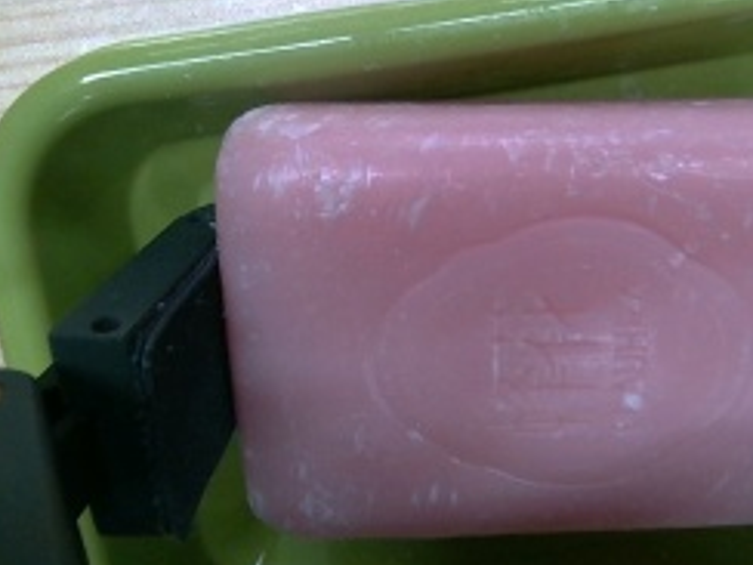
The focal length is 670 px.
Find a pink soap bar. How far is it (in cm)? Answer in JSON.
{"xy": [557, 294], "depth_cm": 7.1}
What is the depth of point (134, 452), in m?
0.065
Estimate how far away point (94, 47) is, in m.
0.114
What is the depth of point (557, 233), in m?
0.069
